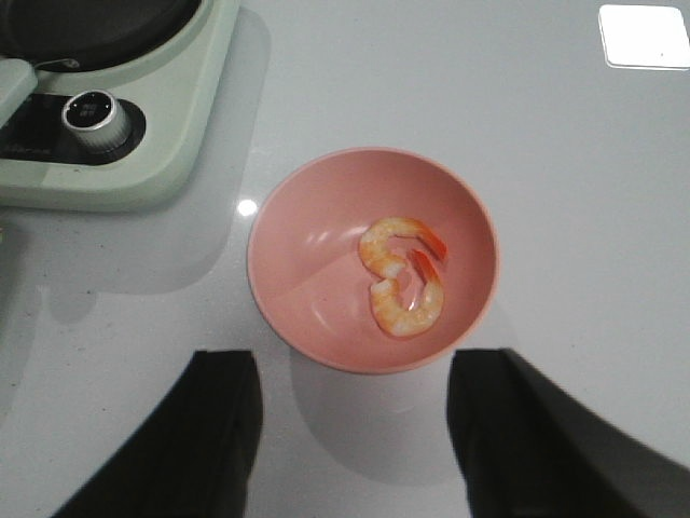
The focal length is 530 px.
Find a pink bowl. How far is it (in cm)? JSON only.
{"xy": [309, 281], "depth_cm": 33.0}
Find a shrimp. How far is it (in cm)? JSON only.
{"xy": [399, 321], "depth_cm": 31.3}
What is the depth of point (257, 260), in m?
0.29
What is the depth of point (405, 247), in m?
0.34
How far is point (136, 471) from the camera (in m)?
0.08
